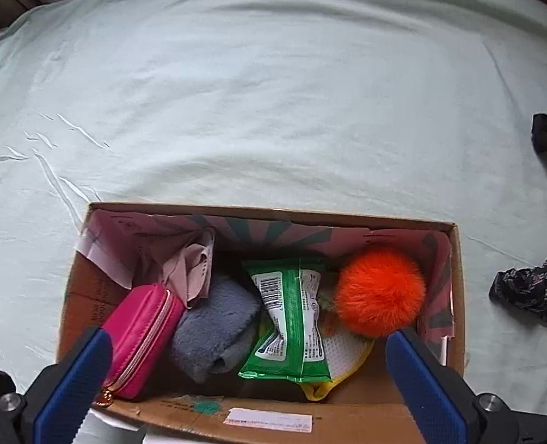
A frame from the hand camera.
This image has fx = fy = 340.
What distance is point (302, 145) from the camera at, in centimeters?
about 37.1 cm
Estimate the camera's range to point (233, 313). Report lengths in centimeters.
about 25.5 cm
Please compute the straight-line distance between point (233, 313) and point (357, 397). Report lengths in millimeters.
about 138 mm
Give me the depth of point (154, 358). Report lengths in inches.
about 9.1 in
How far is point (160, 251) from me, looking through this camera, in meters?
about 0.300 m
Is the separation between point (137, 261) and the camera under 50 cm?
yes
